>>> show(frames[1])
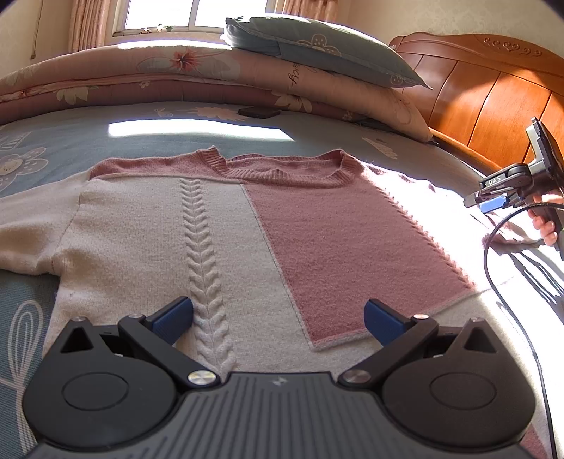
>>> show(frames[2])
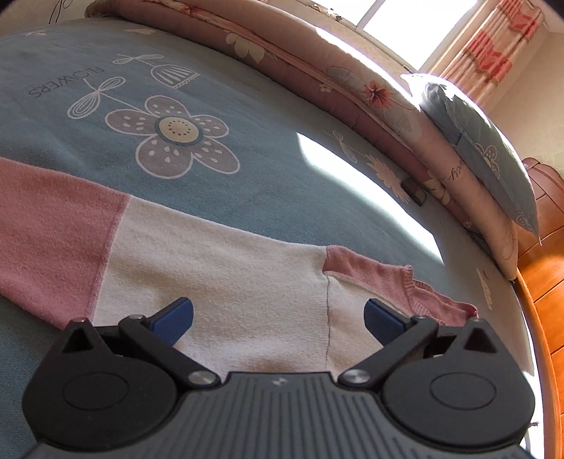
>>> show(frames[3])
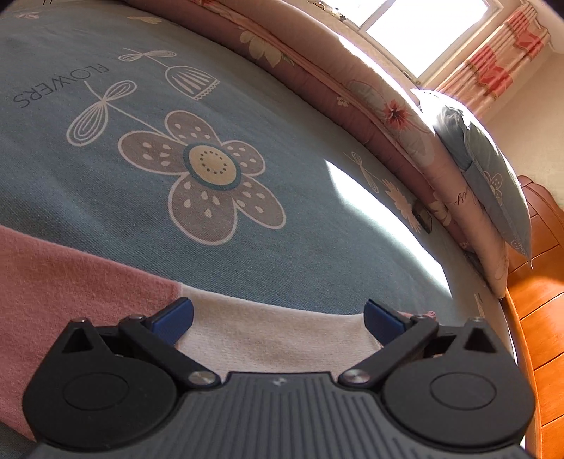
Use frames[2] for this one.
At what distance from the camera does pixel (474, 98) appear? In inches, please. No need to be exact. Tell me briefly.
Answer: It's roughly 59 inches from the lens.
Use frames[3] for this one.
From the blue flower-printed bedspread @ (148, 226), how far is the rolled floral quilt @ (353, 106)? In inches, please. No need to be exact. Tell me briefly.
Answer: Close to 24 inches.
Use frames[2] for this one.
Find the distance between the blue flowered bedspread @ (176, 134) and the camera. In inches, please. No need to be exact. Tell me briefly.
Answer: Depth: 11 inches.
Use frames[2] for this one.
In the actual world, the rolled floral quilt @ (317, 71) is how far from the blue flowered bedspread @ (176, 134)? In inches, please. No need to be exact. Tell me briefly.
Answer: About 21 inches, straight-line.
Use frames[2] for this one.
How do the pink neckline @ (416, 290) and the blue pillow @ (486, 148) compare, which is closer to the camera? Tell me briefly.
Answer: The pink neckline, by the look of it.
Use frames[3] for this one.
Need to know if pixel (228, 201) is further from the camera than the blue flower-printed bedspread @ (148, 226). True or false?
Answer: true
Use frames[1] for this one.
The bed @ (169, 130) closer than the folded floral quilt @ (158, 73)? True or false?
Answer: true
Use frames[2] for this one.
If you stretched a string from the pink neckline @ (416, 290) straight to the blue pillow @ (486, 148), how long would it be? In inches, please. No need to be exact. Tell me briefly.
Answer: Best guess: 24 inches.
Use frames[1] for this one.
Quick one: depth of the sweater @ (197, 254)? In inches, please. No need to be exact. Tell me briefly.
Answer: About 7 inches.
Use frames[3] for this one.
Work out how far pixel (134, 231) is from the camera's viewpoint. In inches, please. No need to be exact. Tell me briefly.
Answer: Looks like 6 inches.
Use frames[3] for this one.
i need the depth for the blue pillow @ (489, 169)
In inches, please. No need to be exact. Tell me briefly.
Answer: I'd estimate 23 inches.
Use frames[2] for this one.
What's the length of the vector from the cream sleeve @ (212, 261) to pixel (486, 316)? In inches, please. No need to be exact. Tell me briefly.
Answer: 23 inches
